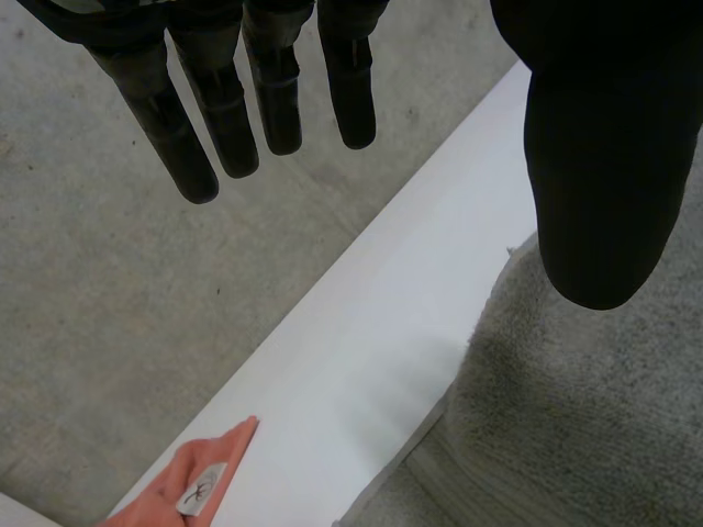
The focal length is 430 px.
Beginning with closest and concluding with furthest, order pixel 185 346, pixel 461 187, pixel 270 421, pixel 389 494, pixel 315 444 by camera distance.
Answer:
pixel 389 494, pixel 315 444, pixel 270 421, pixel 461 187, pixel 185 346

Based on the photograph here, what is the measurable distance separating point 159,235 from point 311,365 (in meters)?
0.301

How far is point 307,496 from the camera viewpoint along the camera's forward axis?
293 mm

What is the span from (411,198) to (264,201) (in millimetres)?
217

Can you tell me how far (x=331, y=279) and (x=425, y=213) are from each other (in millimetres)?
174

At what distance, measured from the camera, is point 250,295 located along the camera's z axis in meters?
0.640

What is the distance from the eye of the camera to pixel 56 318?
553 millimetres

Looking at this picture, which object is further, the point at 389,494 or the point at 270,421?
the point at 270,421

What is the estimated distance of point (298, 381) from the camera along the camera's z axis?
17.37 inches

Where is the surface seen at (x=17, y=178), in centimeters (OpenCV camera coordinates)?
(-41.5, -11.0, 52.8)

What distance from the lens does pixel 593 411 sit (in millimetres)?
193

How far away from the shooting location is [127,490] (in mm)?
596

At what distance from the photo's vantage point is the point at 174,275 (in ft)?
1.969

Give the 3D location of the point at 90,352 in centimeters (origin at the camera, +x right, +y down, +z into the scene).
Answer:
(-34.9, 11.4, 57.0)

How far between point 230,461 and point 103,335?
0.293 metres

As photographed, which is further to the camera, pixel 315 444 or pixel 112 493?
pixel 112 493

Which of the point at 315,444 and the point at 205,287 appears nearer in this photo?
the point at 315,444

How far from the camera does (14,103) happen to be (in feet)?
1.714

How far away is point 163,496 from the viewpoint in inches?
15.95

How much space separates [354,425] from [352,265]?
1.019 feet

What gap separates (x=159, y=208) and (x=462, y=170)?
16.08 inches

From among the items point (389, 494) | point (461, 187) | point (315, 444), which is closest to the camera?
point (389, 494)

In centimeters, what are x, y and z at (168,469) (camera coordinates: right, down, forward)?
(-20.5, 22.5, 47.6)
